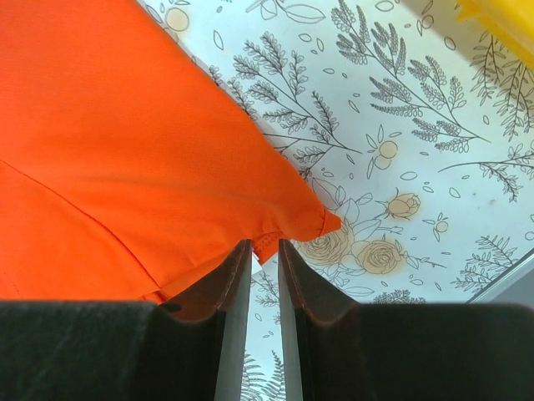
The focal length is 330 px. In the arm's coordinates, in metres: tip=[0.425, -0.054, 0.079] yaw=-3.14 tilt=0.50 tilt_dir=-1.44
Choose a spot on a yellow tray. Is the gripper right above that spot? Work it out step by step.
Yellow tray: pixel (509, 18)
Where the gripper would land: (272, 200)
Error right in the picture ≈ 0.111 m
Error up in the picture ≈ 0.098 m
Picture right, in the arm's axes = (cos(yaw), sin(yaw)) = (cos(-3.14), sin(-3.14)) = (-1.000, -0.002)
Picture up, in the arm's axes = (-sin(yaw), cos(yaw)) = (0.002, -1.000)
Move = error right · picture right + error up · picture up = 0.111 · (-1.000, -0.002) + 0.098 · (0.002, -1.000) = (-0.111, -0.098) m
Target = tip + move = (0.425, -0.054) + (-0.111, -0.098) = (0.314, -0.152) m
Length of the move = √((-0.111)² + (-0.098)²) = 0.148 m
Lined up (within 0.02 m)? 0.148 ≥ 0.02, so no
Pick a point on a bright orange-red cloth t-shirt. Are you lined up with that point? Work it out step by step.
Bright orange-red cloth t-shirt: pixel (138, 175)
Where the gripper would land: (272, 200)
Error right in the picture ≈ -0.084 m
Error up in the picture ≈ 0.015 m
Picture right, in the arm's axes = (cos(yaw), sin(yaw)) = (cos(-3.14), sin(-3.14)) = (-1.000, -0.002)
Picture up, in the arm's axes = (-sin(yaw), cos(yaw)) = (0.002, -1.000)
Move = error right · picture right + error up · picture up = -0.084 · (-1.000, -0.002) + 0.015 · (0.002, -1.000) = (0.084, -0.015) m
Target = tip + move = (0.425, -0.054) + (0.084, -0.015) = (0.509, -0.069) m
Length of the move = √(0.084² + (-0.015)²) = 0.085 m
Lined up (within 0.02 m)? 0.085 ≥ 0.02, so no
